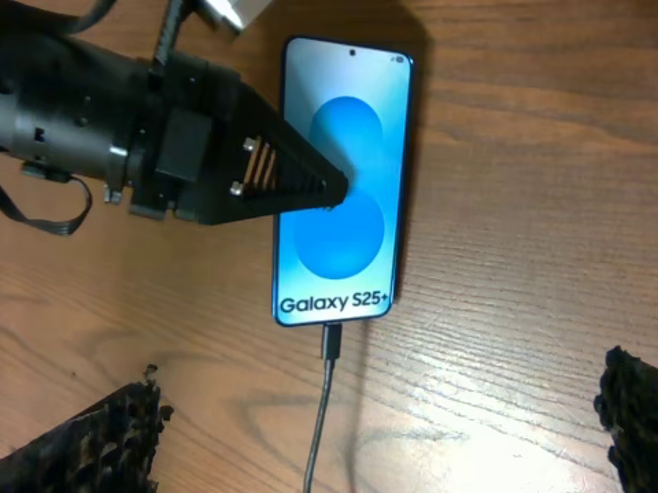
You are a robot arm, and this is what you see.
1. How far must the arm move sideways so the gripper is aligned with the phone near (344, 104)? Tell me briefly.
Estimate: 1.0 centimetres left.
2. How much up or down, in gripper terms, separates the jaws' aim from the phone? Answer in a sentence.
You need 3.9 centimetres up.
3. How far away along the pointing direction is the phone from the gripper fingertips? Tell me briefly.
Close to 18.7 centimetres.
